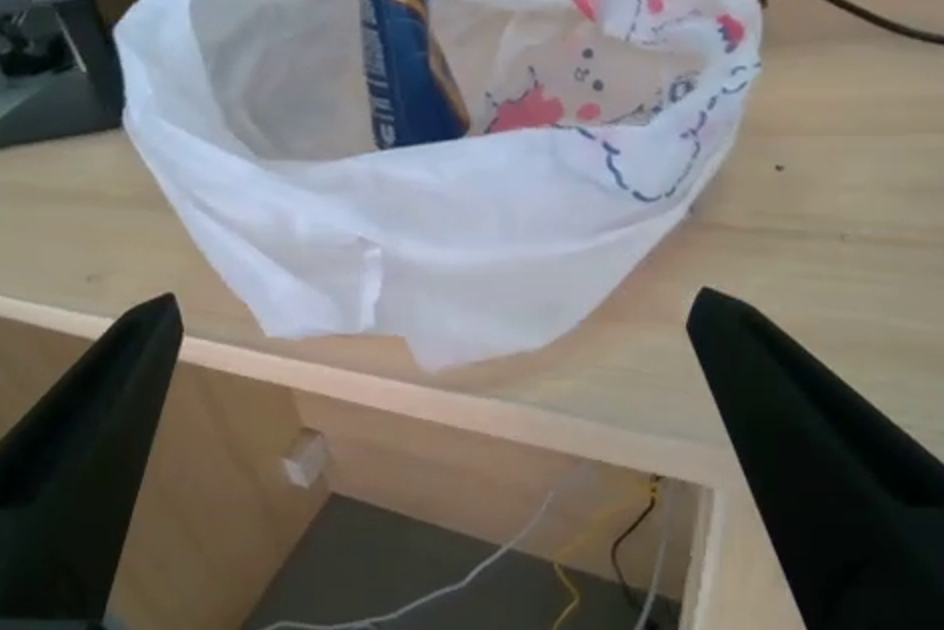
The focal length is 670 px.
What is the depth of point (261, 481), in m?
1.19
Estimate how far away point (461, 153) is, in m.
0.27
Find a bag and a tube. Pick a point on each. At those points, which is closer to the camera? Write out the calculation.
Bag: at (417, 201), depth ≈ 26.4 cm
Tube: at (403, 63), depth ≈ 33.1 cm
Comparison: 26.4 < 33.1
Closer to the camera: bag
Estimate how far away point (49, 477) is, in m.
0.08
